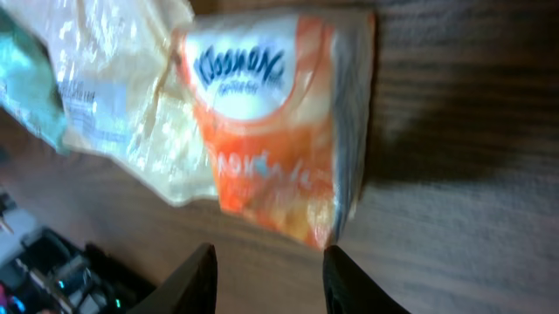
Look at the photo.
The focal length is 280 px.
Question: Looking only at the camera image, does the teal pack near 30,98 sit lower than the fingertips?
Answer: No.

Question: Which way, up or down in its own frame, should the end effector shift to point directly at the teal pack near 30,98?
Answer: Up.

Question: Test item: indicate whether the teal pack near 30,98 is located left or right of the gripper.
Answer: Left.

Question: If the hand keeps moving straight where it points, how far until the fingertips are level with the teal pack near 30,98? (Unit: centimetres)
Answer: 9.4 centimetres.

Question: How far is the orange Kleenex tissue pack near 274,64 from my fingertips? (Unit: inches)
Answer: 2.5 inches.

